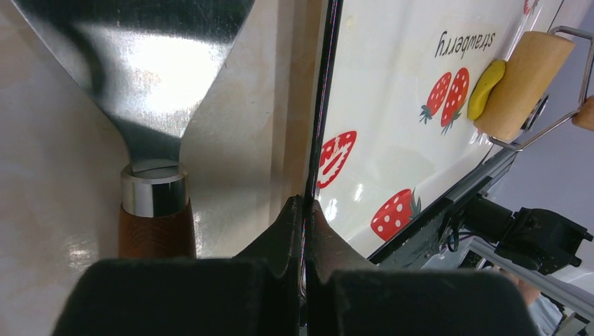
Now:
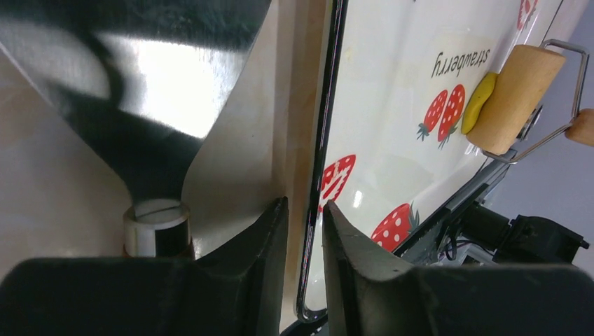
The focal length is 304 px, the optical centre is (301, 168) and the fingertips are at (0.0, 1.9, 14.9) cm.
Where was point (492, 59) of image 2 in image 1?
[500, 46]
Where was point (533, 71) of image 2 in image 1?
[541, 57]
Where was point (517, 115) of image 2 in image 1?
[525, 101]
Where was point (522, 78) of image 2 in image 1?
[530, 64]
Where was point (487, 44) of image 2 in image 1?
[493, 27]
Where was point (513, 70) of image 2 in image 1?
[521, 57]
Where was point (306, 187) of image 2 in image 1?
[307, 161]
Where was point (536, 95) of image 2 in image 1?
[544, 81]
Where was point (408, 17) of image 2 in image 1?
[411, 3]
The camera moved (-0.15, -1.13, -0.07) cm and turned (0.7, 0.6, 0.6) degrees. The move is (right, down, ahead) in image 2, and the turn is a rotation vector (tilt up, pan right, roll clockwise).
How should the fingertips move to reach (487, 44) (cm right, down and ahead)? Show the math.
In image 1: (493, 27)
Lens distortion: small
With the camera's turn undone = (493, 27) rotated by (-0.7, -0.6, -0.6) degrees = (486, 30)
Disparity in y = 30 - 44 = -14 px
Pixels from centre = 30 - 168 = -138 px
Depth = (focal length * move down - pixels from centre * move ahead) / disparity = (304 * (-1.13) - (-138) * (-0.07)) / (-14) = (-343.52 - 9.66) / (-14) = -353.18 / (-14) = 25.2 cm
Right of the camera ~ 15.6 cm
Down from the camera ~ -10.4 cm
From the fingertips = (right, down, depth) - fingertips = (15.6, -10.4, 25.2) - (0.0, 1.9, 14.9) = (15.6, -12.3, 10.3) cm
If I closed now, would that point be between the fingertips? no
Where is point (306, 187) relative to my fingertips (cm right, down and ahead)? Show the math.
In image 1: (307, 161)
Lens distortion: small
With the camera's turn undone = (307, 161) rotated by (-0.7, -0.6, -0.6) degrees = (304, 165)
Disparity in y = 165 - 187 = -22 px
Pixels from centre = 165 - 168 = -3 px
Depth = (focal length * move down - pixels from centre * move ahead) / disparity = (304 * (-1.13) - (-3) * (-0.07)) / (-22) = (-343.52 - 0.21) / (-22) = -343.73 / (-22) = 15.6 cm
Right of the camera = (x - centre x) * depth / focal length = (306 - 301) * 15.6 / 304 = 0.3 cm
Down from the camera = (y - centre y) * depth / focal length = (187 - 168) * 15.6 / 304 = 1.0 cm
From the fingertips = (right, down, depth) - fingertips = (0.3, 1.0, 15.6) - (0.0, 1.9, 14.9) = (0.3, -0.9, 0.7) cm
If I closed now, would that point be between the fingertips? maybe
